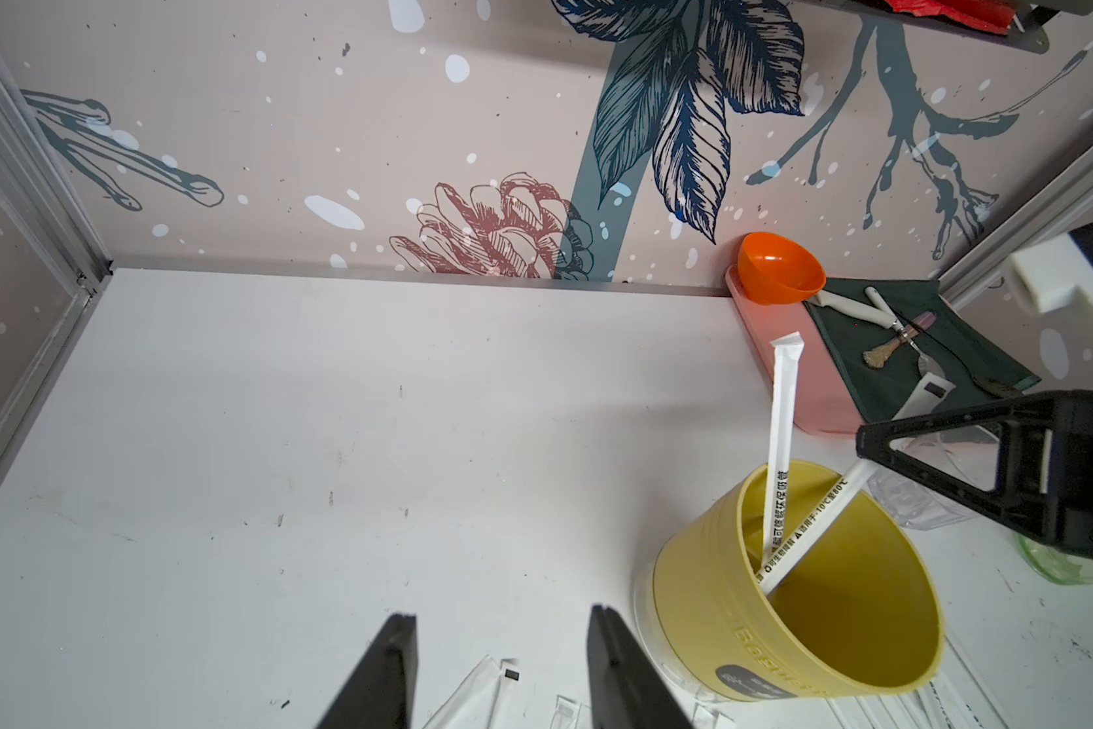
Find which of the container seen at <845, 633> and the orange bowl lies farther from the camera. Format: JSON Answer: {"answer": "orange bowl"}
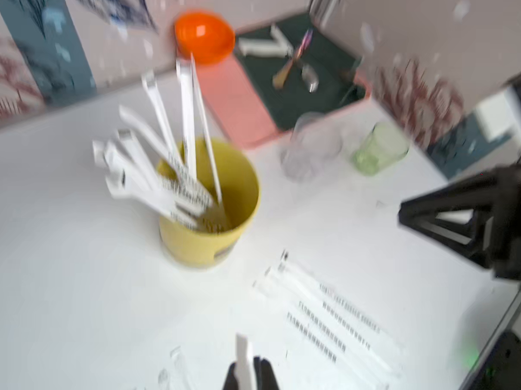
Find which of the yellow cup and the orange bowl lies farther from the camera. Format: JSON Answer: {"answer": "orange bowl"}
